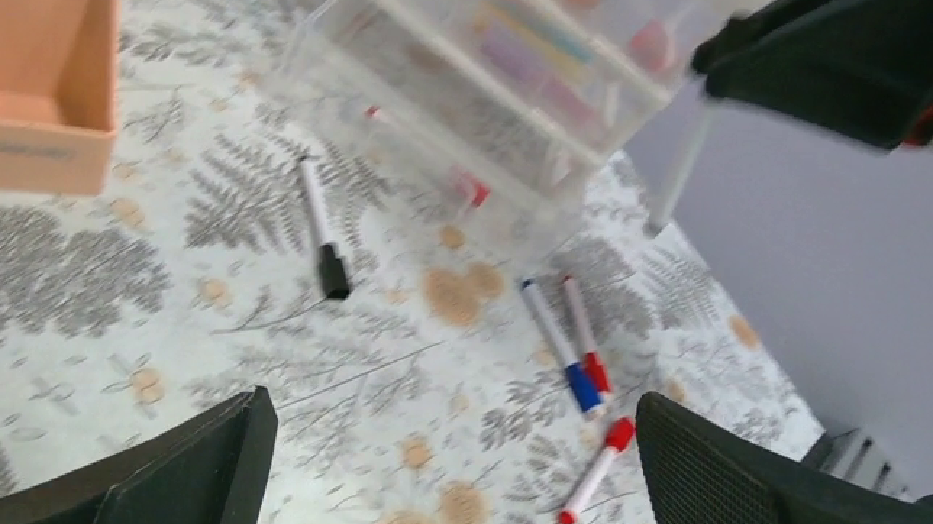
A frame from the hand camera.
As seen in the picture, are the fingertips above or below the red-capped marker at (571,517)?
above
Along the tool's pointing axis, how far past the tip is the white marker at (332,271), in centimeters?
17 centimeters
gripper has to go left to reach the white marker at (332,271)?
yes
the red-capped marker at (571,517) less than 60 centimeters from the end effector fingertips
yes
